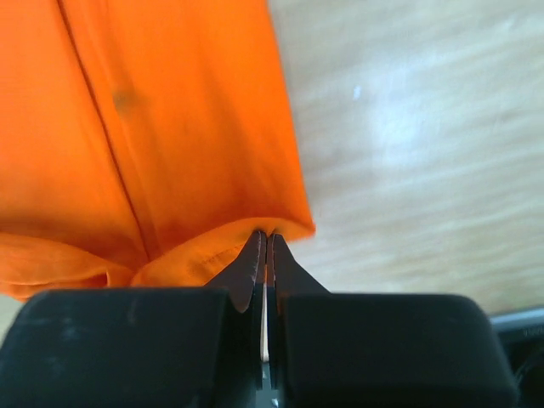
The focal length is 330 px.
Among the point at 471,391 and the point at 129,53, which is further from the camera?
the point at 129,53

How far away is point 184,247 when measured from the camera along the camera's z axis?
0.189 metres

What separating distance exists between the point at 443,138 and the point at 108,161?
192 mm

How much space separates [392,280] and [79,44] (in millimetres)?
230

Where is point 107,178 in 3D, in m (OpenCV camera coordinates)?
(-0.098, -0.015, 0.196)

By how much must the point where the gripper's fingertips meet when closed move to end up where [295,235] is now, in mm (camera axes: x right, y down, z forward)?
(16, 1, 46)

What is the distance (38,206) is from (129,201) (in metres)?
0.057

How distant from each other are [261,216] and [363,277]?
7.8 cm

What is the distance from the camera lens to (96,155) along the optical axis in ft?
0.635

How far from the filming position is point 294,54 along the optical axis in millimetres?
175

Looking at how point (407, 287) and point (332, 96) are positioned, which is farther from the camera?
point (407, 287)

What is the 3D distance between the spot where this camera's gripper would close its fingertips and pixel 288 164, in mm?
59

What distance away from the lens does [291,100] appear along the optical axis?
18.2cm

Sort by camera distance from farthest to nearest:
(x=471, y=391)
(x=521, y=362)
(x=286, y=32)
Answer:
(x=521, y=362)
(x=286, y=32)
(x=471, y=391)

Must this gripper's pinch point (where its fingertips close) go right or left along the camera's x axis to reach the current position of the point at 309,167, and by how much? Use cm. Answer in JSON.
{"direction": "right", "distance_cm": 2.4}

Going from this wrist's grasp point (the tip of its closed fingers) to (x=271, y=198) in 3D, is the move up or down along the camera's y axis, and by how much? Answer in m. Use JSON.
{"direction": "up", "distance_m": 0.021}

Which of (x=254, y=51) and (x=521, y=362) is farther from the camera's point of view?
(x=521, y=362)

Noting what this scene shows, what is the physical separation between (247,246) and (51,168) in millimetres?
148

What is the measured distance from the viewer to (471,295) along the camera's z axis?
0.698 feet

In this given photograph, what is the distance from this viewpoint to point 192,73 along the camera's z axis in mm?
181

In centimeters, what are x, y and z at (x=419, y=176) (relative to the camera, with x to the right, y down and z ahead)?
(8.4, -1.6, 19.1)

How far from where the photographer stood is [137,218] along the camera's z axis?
0.204 metres

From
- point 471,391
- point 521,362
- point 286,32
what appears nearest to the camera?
point 471,391

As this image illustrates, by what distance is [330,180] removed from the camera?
195 millimetres

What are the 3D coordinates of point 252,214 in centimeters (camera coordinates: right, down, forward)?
(-1.2, 0.7, 19.8)

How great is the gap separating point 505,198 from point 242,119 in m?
0.159

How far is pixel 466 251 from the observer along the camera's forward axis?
204mm
